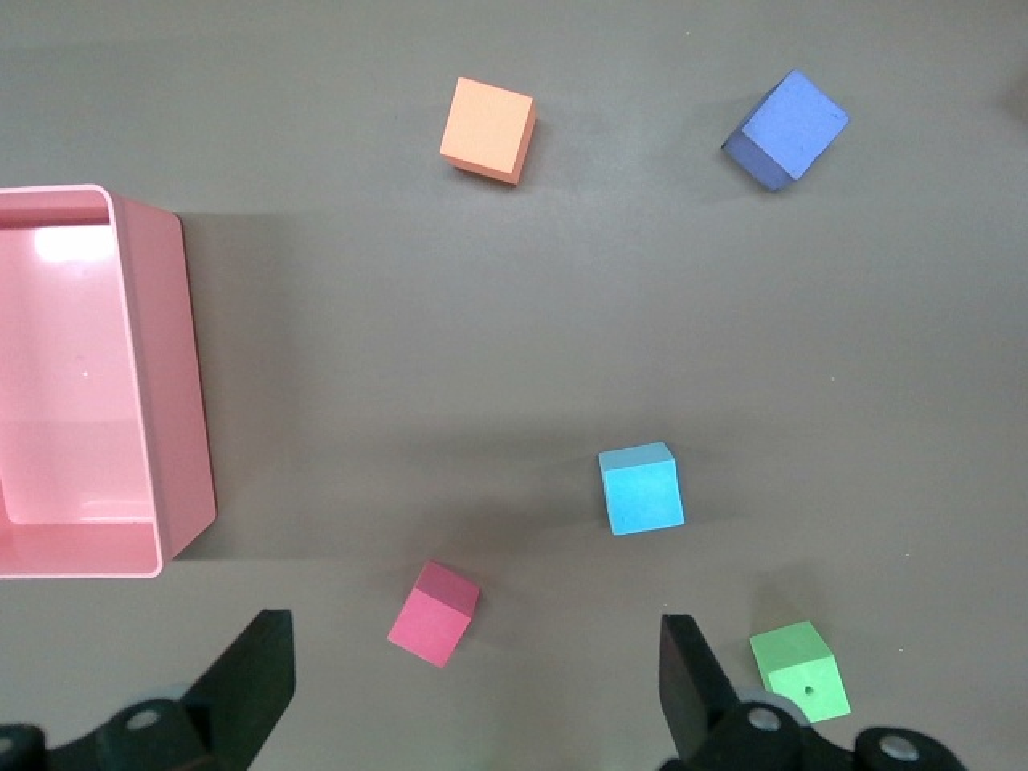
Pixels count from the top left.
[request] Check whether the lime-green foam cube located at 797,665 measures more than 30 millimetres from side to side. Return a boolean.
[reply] true
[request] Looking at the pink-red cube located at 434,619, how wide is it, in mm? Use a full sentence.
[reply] Edge to edge, the pink-red cube located at 434,619 spans 58 millimetres.
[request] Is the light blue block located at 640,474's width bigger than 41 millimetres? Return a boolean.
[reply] true
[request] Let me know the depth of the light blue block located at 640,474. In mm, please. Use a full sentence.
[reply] Along the camera's viewing axis, the light blue block located at 640,474 is 527 millimetres out.
